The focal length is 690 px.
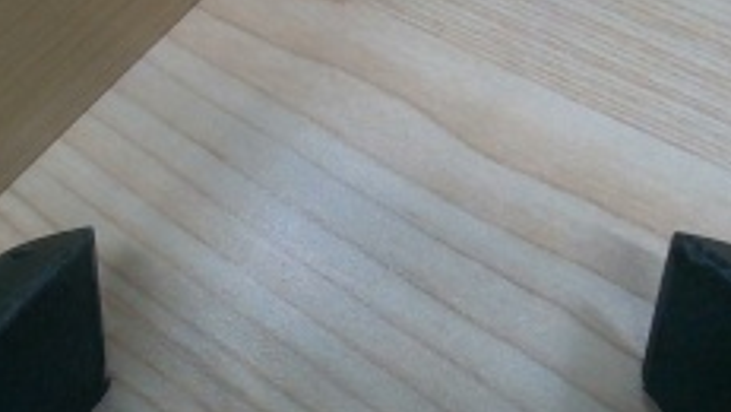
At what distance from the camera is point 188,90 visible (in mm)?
126

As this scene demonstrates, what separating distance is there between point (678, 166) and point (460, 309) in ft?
0.154

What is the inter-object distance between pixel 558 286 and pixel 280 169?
0.049 meters

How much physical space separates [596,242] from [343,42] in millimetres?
59

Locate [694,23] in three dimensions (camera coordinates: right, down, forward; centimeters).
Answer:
(6.3, -3.5, 13.9)

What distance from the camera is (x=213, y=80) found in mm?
127

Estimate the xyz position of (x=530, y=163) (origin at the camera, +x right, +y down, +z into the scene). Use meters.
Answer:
(0.028, -0.007, 0.121)

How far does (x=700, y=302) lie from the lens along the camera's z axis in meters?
0.082

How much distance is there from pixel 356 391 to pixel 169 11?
0.081 meters

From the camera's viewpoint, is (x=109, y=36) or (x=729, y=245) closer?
(x=729, y=245)

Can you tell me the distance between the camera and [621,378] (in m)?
0.102

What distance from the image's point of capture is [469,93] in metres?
0.128

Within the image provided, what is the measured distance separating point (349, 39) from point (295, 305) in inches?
2.19

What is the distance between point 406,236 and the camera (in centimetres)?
11.3

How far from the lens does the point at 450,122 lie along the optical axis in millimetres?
125

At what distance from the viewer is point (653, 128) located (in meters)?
0.126

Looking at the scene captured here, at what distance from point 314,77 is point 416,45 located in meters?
0.021

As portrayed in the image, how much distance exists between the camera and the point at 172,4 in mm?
132

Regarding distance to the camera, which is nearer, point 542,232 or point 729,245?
point 729,245

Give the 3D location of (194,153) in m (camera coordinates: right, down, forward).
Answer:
(-0.030, -0.009, 0.119)
